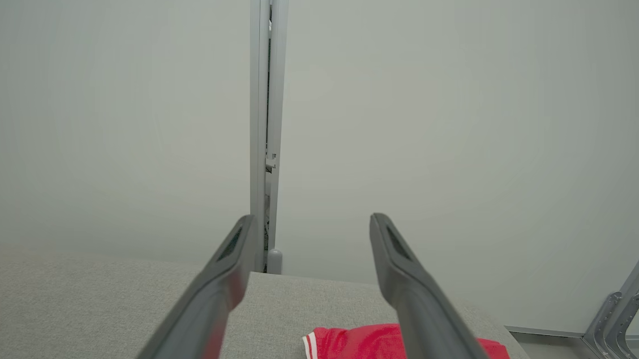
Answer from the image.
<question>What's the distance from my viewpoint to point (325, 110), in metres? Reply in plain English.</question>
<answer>Point (325, 110) sits 0.626 m from the camera.</answer>
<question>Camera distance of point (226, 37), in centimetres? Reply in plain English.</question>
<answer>The camera is separated from point (226, 37) by 58.0 cm.</answer>
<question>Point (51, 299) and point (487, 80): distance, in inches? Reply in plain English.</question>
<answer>The real-world distance between point (51, 299) and point (487, 80) is approximately 33.0 in.</answer>
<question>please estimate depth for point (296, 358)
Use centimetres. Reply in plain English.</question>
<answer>The distance between the lens and point (296, 358) is 29.5 cm.</answer>
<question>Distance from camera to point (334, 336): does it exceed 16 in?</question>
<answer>no</answer>
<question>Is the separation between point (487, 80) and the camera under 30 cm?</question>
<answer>no</answer>
